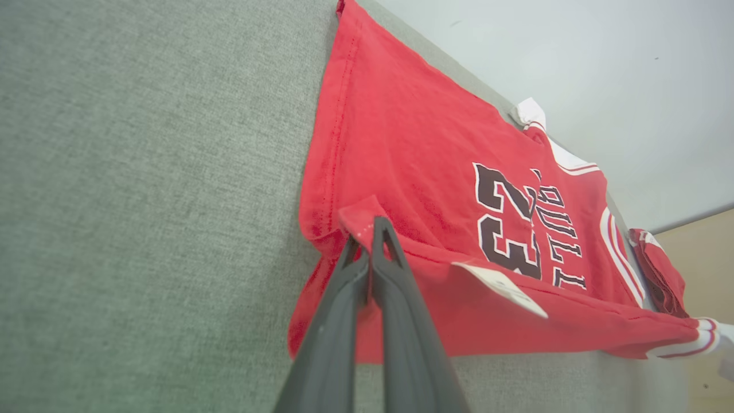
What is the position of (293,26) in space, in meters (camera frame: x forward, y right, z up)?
(0.189, -0.052, 0.134)

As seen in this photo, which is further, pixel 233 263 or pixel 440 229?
pixel 440 229

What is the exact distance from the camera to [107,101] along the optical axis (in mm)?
110

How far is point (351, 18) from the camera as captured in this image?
0.713 feet

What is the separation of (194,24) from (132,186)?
0.10 meters

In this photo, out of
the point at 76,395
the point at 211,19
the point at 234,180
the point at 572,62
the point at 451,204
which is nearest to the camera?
the point at 76,395

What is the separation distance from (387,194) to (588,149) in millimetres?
837

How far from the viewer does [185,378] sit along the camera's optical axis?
0.318 ft

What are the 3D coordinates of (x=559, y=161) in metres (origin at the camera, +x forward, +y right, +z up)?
(0.371, 0.262, 0.077)

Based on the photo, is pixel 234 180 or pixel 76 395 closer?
pixel 76 395

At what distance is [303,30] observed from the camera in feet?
0.63

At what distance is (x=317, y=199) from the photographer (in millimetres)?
143

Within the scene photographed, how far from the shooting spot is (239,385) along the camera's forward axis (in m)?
0.10

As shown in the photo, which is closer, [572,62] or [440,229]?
[440,229]

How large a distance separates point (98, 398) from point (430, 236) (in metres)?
0.17

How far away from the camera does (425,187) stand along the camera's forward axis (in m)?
0.20

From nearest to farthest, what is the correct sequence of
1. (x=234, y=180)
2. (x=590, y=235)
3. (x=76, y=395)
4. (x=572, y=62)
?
(x=76, y=395), (x=234, y=180), (x=590, y=235), (x=572, y=62)

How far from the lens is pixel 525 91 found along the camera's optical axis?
59.9cm

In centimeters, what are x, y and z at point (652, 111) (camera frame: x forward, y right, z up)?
(62.6, 68.3, 25.6)

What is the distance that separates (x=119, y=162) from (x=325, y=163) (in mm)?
90

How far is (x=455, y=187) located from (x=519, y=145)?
15.6cm

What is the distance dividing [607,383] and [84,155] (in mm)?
419

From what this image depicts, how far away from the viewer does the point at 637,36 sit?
19.26 inches
